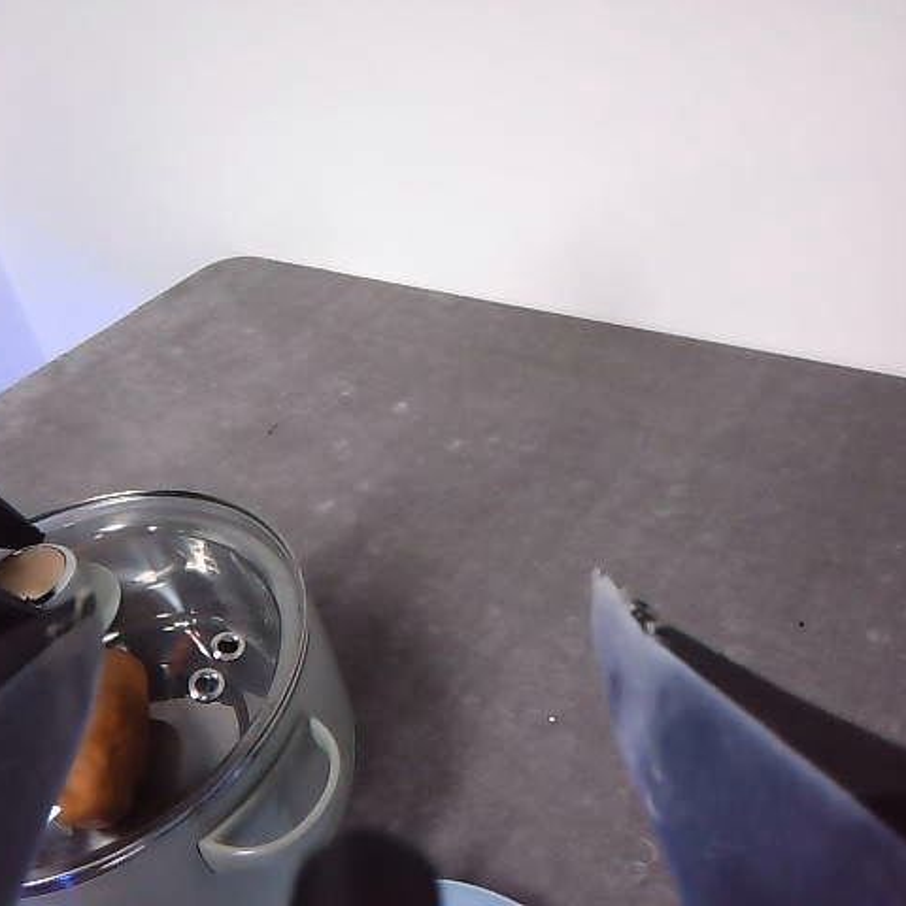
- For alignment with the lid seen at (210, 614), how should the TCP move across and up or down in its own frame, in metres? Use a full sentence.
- To line the gripper up with the lid seen at (210, 614) in its own frame, it should move 0.085 metres to the left and 0.205 metres down.
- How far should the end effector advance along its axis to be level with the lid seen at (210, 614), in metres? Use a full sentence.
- The remaining forward travel before the fingers are even with the lid seen at (210, 614) is 0.326 metres.
